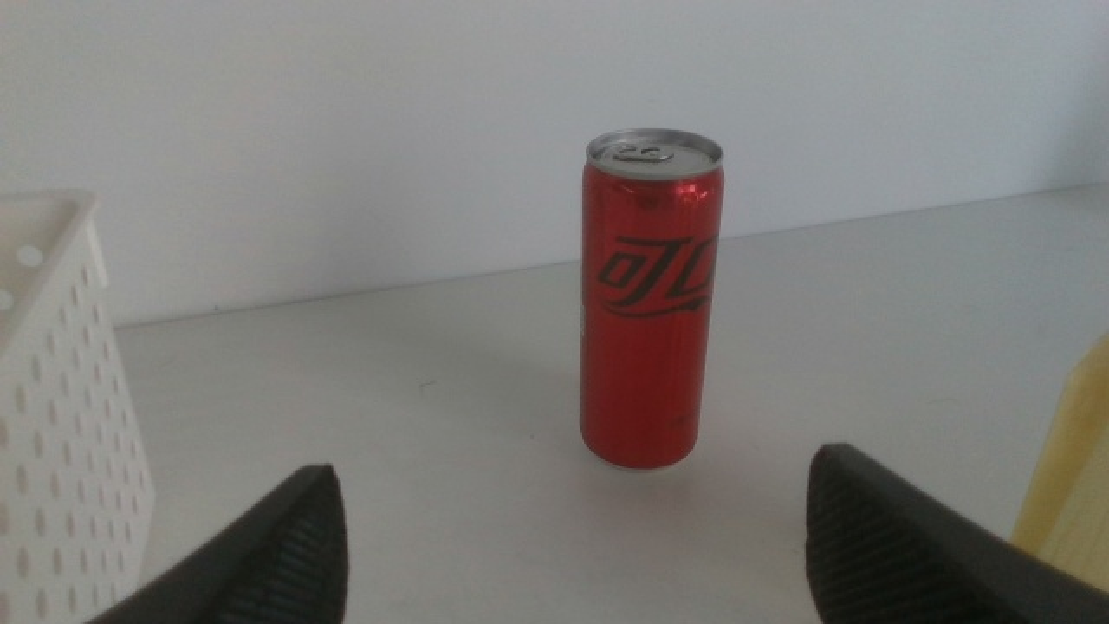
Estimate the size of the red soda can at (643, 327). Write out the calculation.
True size ≈ 15.3 cm
Edges: (634, 466), (657, 129)
Size in pixels = √((657 - 634)² + (466 - 129)²) = 338 px
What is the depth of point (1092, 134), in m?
0.618
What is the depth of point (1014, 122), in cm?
59.3
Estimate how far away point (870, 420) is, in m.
0.404
